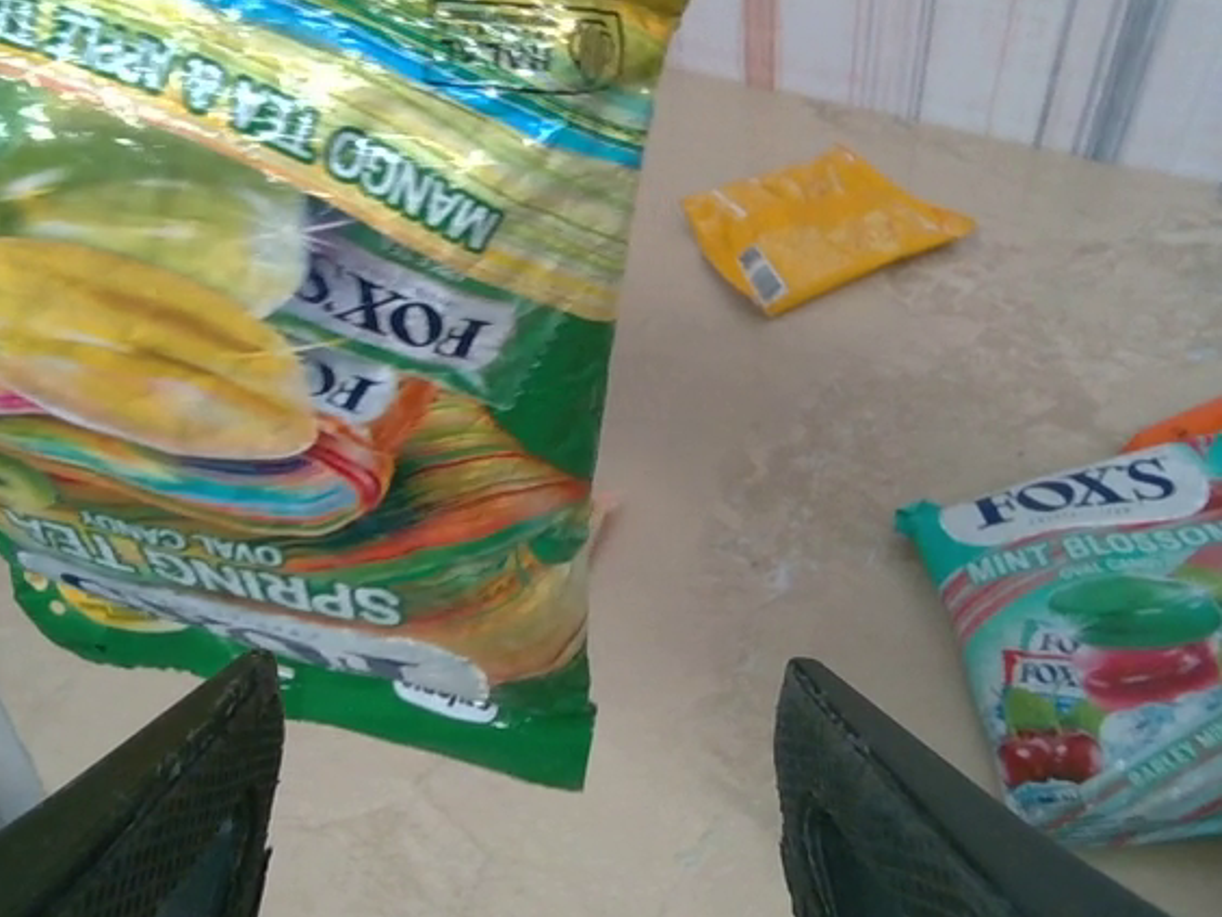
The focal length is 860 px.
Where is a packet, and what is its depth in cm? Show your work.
Pixel: (1080, 577)
Edge pixels: (1058, 474), (1142, 841)
Span in pixels = sqrt((1142 - 1058)**2 + (841 - 474)**2) = 376 px
True span ~ 14.1 cm
Distance from the camera = focal length * true span / span in pixels = 860 * 14.1 / 376 = 32.2 cm
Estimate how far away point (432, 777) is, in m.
0.37
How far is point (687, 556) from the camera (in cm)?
41.7
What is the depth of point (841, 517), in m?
0.41
